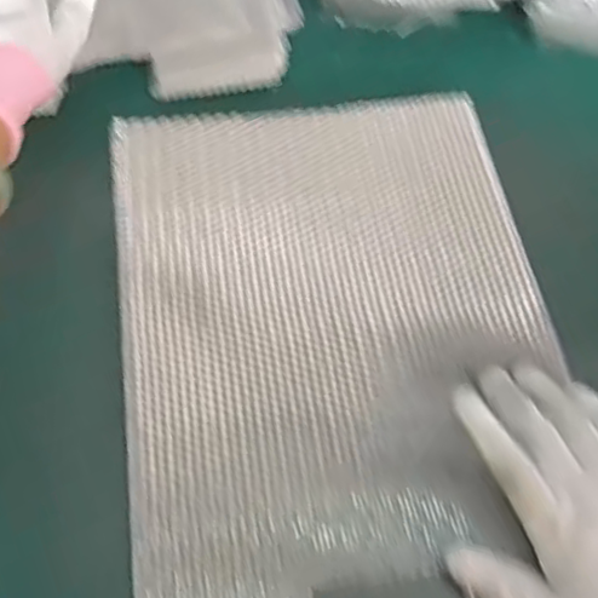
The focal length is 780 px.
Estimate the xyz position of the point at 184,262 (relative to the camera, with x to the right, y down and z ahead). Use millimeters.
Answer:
(-71, -23, 482)

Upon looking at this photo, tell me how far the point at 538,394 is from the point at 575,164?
18.9 cm

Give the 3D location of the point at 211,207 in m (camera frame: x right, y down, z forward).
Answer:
(-0.057, -0.059, 0.500)

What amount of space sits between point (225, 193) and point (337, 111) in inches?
3.94

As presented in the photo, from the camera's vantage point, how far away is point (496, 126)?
56.5 centimetres

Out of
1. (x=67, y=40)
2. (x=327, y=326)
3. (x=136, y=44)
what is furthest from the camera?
(x=136, y=44)

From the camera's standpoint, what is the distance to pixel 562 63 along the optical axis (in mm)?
583

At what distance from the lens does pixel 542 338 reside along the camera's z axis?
0.48 meters

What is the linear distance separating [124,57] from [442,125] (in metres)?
0.23

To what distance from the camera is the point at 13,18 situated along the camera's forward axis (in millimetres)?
417

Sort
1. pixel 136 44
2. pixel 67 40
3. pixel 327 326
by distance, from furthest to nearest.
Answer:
pixel 136 44 → pixel 327 326 → pixel 67 40

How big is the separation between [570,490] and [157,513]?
0.20 meters

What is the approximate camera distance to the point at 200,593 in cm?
41.2

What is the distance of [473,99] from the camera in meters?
0.56

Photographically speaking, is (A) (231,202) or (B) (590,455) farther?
(A) (231,202)

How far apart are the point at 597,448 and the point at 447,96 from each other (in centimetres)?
24.5

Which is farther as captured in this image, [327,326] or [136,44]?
[136,44]

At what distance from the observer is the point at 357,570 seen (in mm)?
427

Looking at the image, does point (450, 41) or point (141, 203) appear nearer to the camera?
point (141, 203)

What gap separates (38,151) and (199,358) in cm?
18.4

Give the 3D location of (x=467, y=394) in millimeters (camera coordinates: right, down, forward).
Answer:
(83, 45, 423)

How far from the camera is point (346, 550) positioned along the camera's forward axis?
43.0cm

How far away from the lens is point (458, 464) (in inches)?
17.82
